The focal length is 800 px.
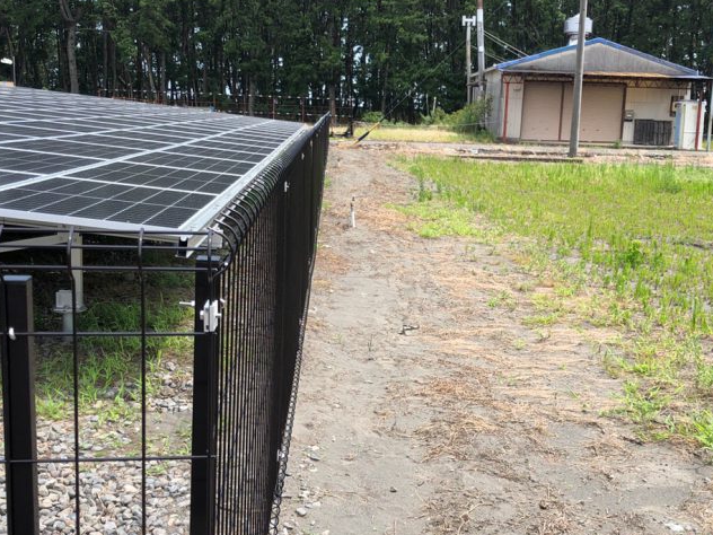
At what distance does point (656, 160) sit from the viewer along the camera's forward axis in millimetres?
26304

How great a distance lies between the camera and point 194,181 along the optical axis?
579 cm

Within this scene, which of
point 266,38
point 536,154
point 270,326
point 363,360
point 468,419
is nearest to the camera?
point 270,326

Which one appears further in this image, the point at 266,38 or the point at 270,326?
the point at 266,38

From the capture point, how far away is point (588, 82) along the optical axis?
36.6m

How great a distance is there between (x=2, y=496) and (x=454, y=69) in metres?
58.6

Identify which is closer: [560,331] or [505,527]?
[505,527]

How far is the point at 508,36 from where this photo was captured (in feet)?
207

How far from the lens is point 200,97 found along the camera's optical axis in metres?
60.3

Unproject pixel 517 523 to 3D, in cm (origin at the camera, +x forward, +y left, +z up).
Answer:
(382, -77, -123)

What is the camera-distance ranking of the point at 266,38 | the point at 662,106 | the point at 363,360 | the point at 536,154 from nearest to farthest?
1. the point at 363,360
2. the point at 536,154
3. the point at 662,106
4. the point at 266,38

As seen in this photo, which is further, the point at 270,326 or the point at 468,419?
the point at 468,419

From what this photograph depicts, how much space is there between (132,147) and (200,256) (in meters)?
6.27

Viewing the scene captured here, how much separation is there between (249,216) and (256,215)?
16 cm

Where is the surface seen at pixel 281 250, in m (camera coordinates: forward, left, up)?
(3.90, 0.36, 0.08)

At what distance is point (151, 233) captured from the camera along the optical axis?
3552 mm

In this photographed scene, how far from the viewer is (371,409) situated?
5267 millimetres

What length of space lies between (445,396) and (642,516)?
5.96 ft

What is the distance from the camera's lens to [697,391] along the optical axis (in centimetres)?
539

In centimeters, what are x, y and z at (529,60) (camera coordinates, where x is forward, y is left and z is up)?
(3660, -792, 945)

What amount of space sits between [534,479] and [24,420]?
314 cm

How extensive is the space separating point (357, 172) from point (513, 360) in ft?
47.7

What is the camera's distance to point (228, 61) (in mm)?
63574
